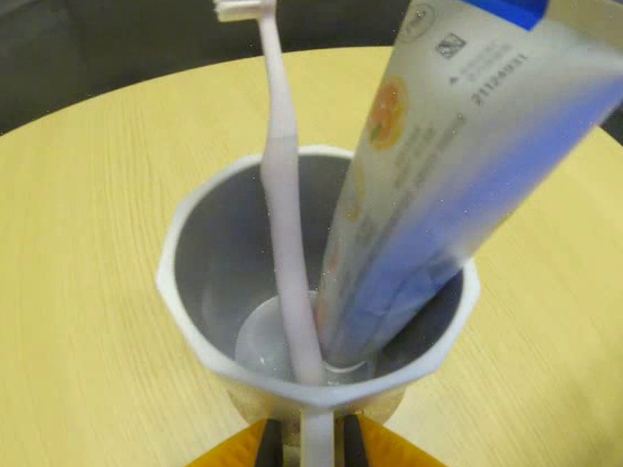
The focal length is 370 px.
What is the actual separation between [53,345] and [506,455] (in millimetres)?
328

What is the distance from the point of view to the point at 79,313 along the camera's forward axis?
0.213 meters

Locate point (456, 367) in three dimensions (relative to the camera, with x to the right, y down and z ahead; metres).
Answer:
(0.095, 0.095, 0.203)

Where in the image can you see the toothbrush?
(282,184)

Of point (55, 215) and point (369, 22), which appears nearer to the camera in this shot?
point (55, 215)

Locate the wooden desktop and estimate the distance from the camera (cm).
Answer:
(9, 307), 21.1 cm

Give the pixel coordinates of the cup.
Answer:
[319,291]

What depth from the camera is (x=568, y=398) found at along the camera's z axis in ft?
0.615

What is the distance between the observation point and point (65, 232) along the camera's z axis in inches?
9.86

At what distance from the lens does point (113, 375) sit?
0.613ft

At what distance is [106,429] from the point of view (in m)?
0.165

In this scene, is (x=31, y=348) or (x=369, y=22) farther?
(x=369, y=22)

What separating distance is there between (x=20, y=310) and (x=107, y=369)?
0.356 feet

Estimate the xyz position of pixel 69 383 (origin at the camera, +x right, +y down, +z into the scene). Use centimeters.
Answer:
(-16.5, 11.1, 18.1)

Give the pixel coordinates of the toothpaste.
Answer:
(452, 151)

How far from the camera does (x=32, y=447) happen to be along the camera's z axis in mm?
148

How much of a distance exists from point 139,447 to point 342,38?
2.581 ft

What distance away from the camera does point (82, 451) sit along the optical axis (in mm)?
154

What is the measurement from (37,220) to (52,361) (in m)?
0.151

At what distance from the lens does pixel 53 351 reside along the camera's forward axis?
0.637 feet
